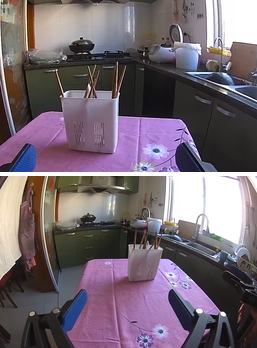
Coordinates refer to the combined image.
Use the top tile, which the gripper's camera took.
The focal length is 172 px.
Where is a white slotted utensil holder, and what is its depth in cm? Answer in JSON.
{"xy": [90, 121], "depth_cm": 41.6}
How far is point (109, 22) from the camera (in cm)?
227.4
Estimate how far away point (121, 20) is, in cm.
229.0
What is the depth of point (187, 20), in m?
1.609
